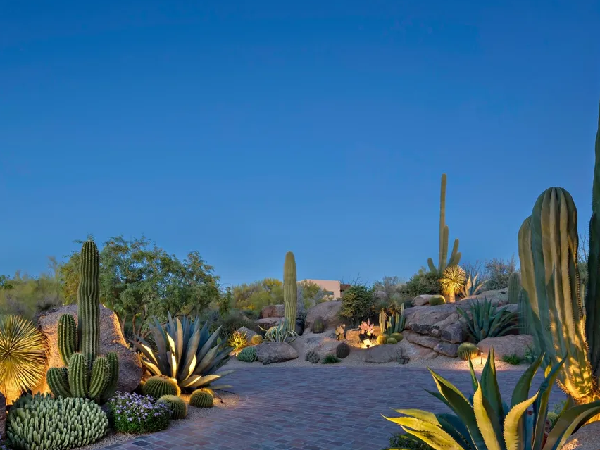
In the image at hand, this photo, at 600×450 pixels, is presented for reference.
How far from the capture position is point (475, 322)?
16465 millimetres

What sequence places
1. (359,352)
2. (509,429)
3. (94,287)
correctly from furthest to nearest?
(359,352) → (94,287) → (509,429)

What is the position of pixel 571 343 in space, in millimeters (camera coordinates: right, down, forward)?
(2794, 1228, 4980)

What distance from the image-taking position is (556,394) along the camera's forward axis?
8965mm

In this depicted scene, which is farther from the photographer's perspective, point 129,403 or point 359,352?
point 359,352

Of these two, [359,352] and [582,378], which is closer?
[582,378]

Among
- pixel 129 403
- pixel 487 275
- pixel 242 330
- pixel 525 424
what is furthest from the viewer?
pixel 487 275

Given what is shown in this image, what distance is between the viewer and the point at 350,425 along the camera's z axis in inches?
278

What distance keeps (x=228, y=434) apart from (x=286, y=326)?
13.5m

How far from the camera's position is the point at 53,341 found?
8674 millimetres

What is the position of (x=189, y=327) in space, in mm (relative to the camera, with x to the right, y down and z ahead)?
(-2423, 2228, 10092)

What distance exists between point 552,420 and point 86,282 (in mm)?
7351

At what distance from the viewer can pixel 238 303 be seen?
3331 cm

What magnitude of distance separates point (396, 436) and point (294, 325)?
49.3ft

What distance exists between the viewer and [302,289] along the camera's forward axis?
33.5 m

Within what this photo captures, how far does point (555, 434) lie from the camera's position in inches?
148

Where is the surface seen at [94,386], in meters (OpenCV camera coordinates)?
(-3.18, 2.49, 7.08)

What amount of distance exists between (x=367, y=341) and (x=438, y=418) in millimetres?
12563

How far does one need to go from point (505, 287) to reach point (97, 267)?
2621 cm

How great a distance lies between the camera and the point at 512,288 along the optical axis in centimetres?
2021

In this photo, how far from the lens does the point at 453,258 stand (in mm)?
27188

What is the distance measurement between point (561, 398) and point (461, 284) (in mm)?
17755

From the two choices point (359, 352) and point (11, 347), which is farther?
point (359, 352)
